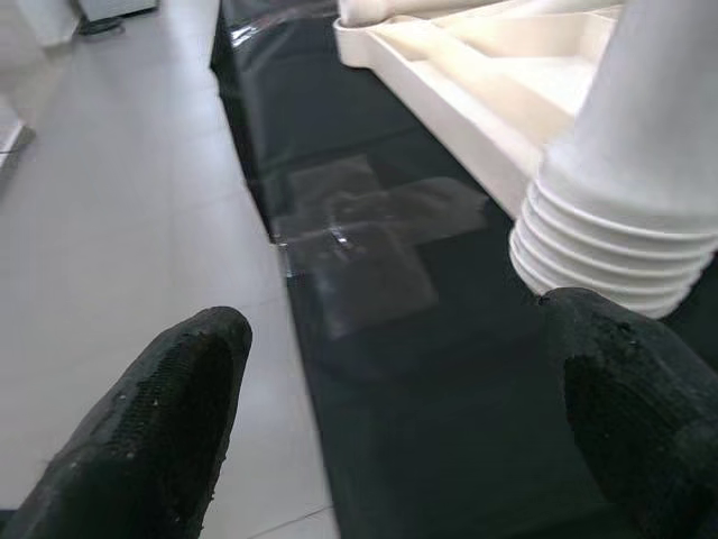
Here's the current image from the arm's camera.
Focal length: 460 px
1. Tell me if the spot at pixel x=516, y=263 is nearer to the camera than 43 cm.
yes
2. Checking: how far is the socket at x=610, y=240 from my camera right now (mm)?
around 152 mm
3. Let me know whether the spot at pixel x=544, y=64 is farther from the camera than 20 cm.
yes
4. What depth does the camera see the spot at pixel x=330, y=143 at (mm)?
around 324 mm
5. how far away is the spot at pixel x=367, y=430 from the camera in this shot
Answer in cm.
around 17.2 cm
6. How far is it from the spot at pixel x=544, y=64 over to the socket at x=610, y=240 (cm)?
around 23.8 cm
